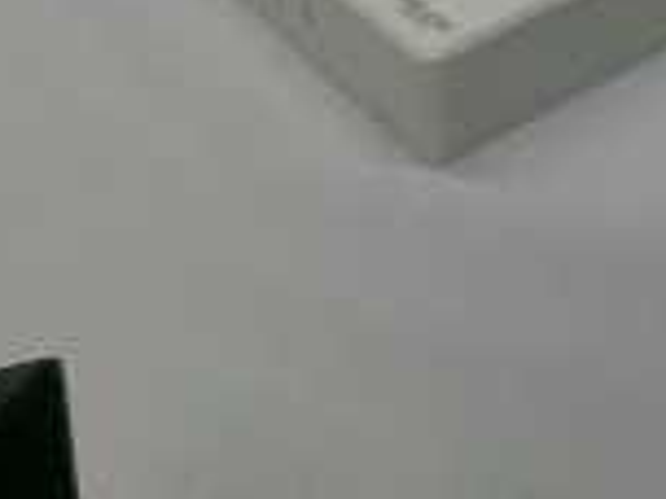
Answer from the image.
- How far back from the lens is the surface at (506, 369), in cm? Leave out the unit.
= 14.9
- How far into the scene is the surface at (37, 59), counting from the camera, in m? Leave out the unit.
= 0.224
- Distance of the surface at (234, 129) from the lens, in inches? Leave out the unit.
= 7.8
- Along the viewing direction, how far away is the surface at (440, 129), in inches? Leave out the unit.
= 7.0
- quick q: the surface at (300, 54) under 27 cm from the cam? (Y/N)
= Y
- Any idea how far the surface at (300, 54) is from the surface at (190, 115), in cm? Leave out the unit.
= 2.8
